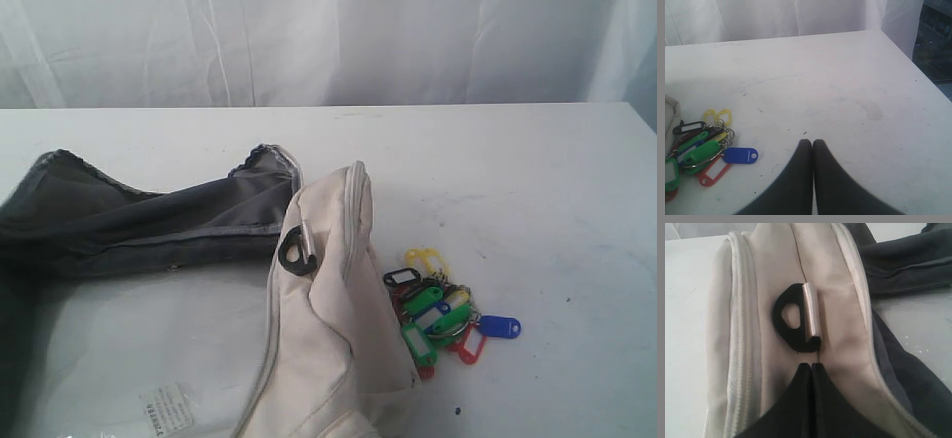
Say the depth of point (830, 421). 2.6in.
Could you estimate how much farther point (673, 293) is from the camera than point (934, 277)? Point (673, 293) is farther by 6.2in.
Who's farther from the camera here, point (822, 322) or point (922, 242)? Point (922, 242), by depth.
